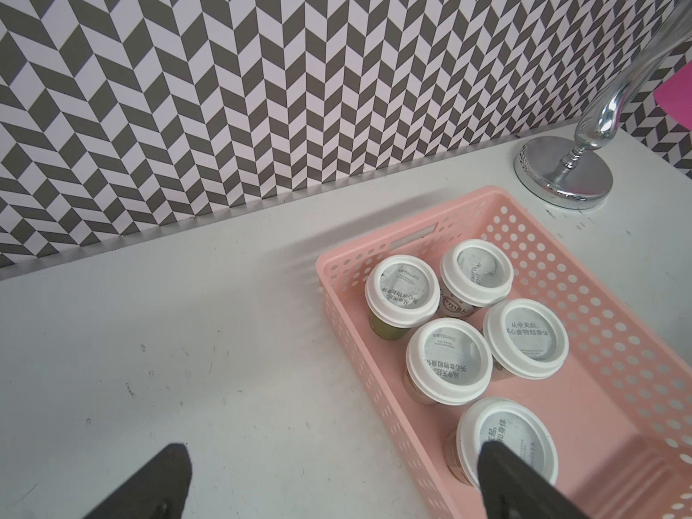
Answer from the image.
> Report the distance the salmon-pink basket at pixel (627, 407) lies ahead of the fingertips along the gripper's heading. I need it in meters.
Approximately 0.159 metres
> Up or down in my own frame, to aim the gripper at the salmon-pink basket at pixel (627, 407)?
Down
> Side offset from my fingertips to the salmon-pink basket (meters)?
0.323 metres right
